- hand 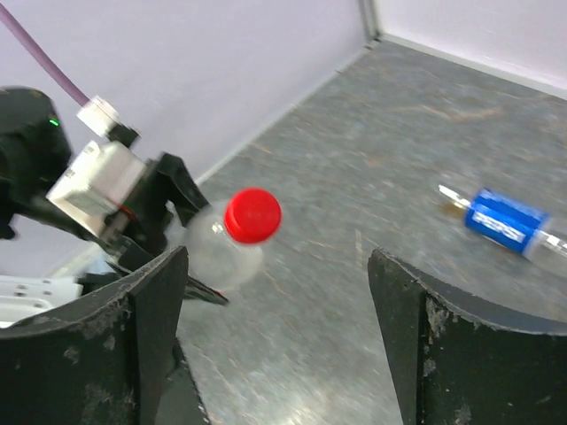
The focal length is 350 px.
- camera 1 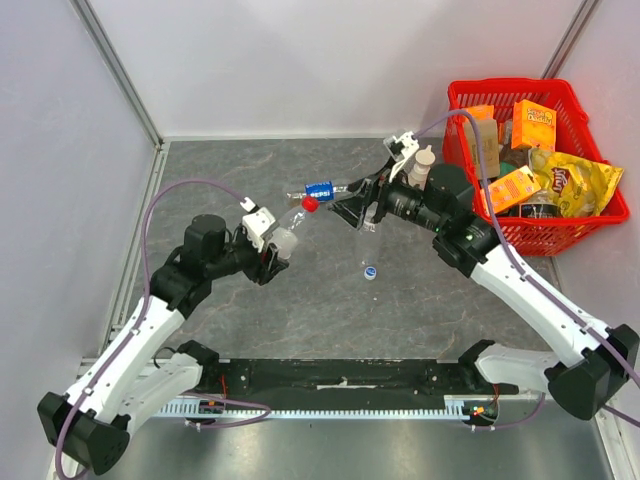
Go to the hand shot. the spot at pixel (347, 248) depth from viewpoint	53.0 cm
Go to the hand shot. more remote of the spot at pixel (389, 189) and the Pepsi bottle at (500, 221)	the spot at pixel (389, 189)
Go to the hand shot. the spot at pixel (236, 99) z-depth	77.6 cm
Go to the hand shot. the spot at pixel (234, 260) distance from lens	27.1 cm
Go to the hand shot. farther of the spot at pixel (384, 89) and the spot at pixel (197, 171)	the spot at pixel (197, 171)
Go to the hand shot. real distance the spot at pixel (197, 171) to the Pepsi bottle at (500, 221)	63.5 cm
